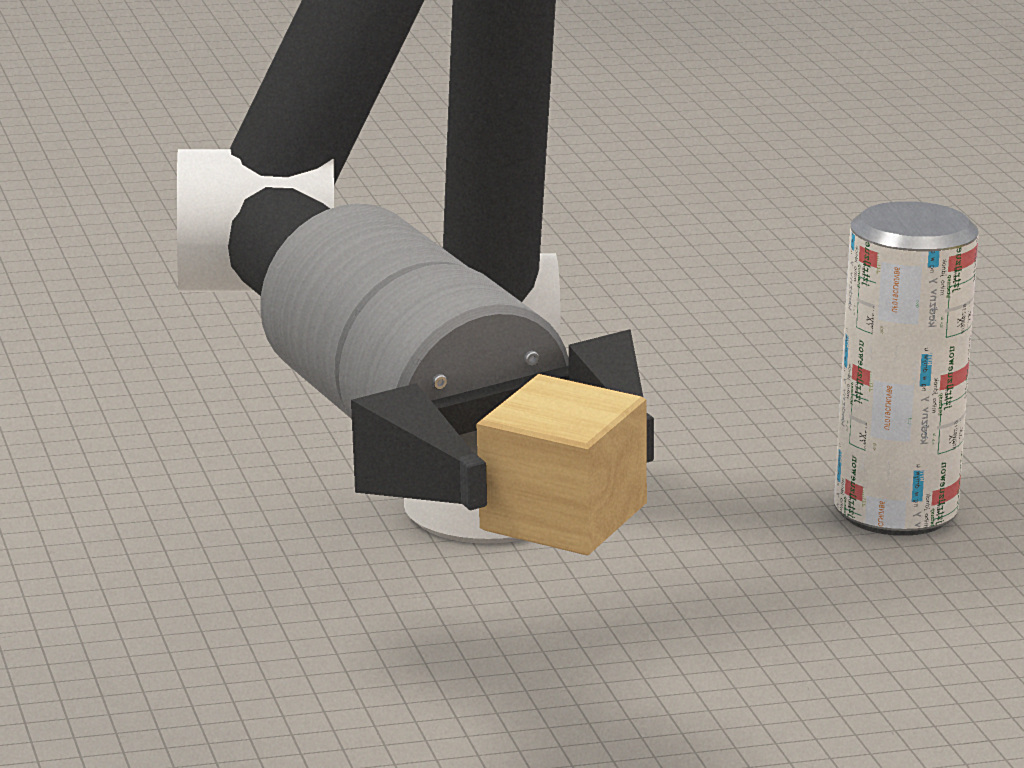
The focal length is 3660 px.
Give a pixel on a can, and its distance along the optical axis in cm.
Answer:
(905, 367), 151.8 cm

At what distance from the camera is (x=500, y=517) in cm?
115.2

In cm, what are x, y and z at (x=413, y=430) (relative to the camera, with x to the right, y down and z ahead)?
(-3.1, 1.5, 115.3)

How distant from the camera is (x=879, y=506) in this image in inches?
60.76

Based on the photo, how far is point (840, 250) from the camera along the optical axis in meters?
1.886

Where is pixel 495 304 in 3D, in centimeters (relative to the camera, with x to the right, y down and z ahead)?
(-0.5, -2.6, 118.7)

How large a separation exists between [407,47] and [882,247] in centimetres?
75.3

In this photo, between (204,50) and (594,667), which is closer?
(594,667)

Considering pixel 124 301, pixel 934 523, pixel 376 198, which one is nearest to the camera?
pixel 934 523

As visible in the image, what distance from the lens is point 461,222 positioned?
147.6 centimetres

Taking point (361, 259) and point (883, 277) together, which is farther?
point (883, 277)

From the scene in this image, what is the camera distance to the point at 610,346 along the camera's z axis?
1.198m

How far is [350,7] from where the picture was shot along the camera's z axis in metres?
1.314

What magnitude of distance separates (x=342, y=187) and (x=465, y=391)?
782 mm

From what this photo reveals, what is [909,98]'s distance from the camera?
7.007ft

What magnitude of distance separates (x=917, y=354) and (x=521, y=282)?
6.60 inches

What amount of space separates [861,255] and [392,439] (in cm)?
40.5

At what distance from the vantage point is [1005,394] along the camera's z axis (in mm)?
1704
